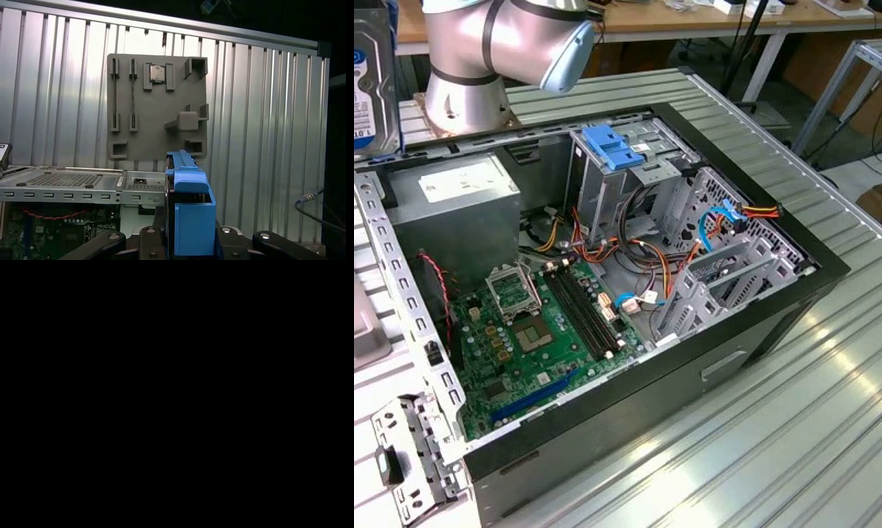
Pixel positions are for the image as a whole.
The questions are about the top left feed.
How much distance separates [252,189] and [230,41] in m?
0.341

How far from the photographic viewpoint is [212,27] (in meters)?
0.478

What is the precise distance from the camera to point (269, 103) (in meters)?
0.503

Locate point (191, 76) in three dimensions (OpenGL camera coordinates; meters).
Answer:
(0.040, 0.121, -0.462)

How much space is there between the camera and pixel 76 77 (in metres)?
0.430

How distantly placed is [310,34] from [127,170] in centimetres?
167.0

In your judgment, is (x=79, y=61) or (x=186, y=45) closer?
(x=79, y=61)

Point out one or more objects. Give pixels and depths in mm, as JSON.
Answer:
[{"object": "grey parts fixture", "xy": [157, 103], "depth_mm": 446}]

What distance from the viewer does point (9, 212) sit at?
382mm

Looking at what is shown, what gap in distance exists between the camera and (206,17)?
135.0cm

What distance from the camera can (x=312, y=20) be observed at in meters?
1.485

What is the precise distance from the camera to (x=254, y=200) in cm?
48.8

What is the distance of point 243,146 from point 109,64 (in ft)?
1.115

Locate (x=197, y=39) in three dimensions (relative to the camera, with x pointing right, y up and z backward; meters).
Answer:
(0.056, 0.209, -0.476)

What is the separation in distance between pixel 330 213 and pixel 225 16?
1267 mm

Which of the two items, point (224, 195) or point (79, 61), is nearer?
point (79, 61)

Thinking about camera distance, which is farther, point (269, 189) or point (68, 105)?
point (269, 189)

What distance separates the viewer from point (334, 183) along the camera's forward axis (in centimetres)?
133.5
